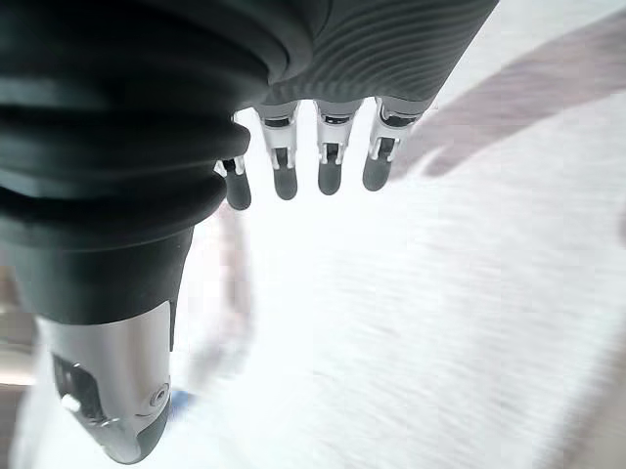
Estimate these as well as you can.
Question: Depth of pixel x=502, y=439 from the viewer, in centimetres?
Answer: About 17.5 cm.

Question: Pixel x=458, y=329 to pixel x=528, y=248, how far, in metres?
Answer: About 0.061 m.

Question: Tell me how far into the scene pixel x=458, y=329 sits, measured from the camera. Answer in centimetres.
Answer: About 18.8 cm.

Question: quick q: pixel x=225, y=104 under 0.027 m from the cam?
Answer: No.

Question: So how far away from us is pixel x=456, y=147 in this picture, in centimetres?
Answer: About 20.8 cm.

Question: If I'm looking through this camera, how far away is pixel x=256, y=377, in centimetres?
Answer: About 27.6 cm.

